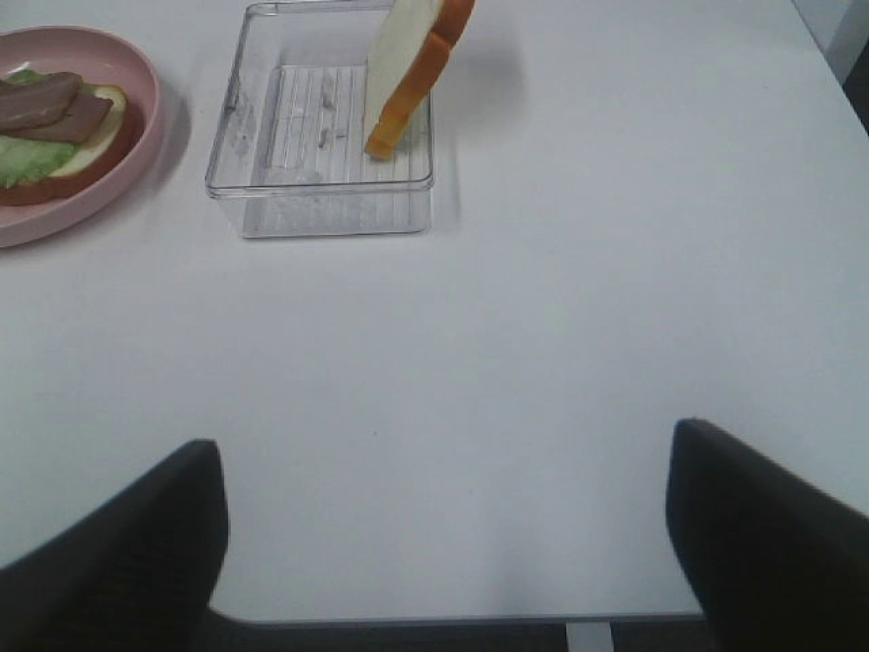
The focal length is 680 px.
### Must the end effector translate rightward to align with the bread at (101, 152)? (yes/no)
no

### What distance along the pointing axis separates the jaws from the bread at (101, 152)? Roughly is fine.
0.35 m

